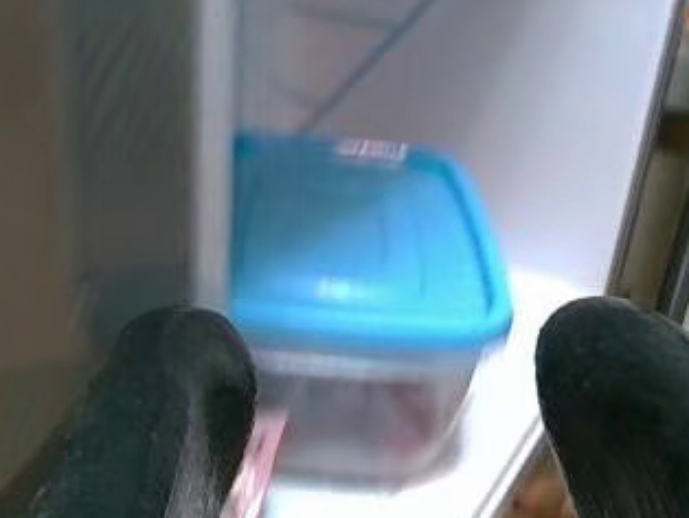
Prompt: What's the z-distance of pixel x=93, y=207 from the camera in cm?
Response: about 10.2 cm

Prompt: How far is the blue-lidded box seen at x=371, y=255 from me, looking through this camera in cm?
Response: about 34.6 cm

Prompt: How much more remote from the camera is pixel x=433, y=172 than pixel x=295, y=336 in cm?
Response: about 12.7 cm

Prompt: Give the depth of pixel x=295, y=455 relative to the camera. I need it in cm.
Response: about 32.8 cm

